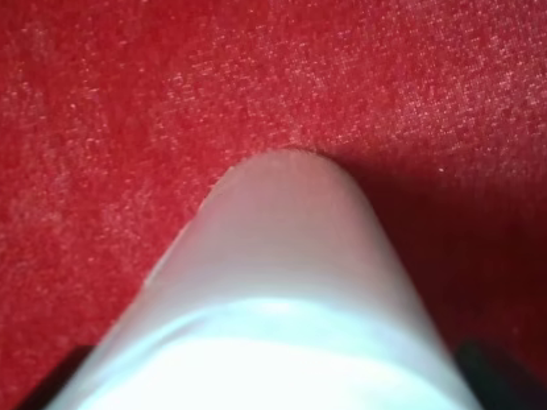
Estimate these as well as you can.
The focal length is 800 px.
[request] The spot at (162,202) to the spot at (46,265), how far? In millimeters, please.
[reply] 39
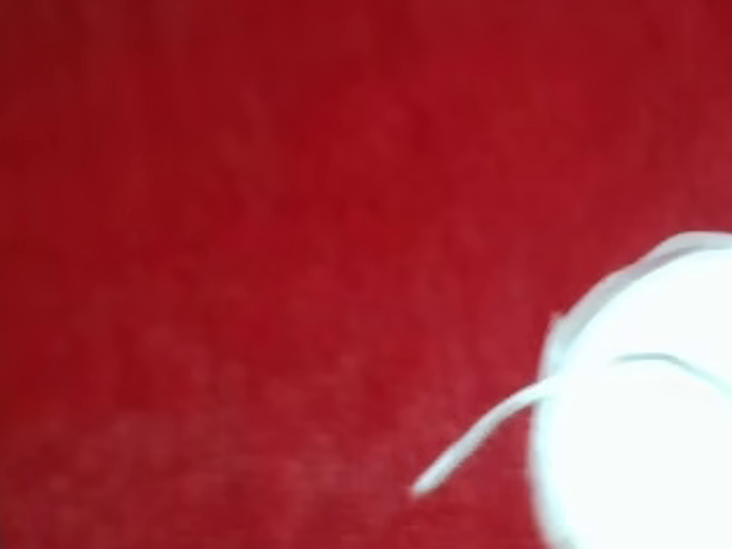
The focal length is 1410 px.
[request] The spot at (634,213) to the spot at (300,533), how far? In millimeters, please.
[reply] 107
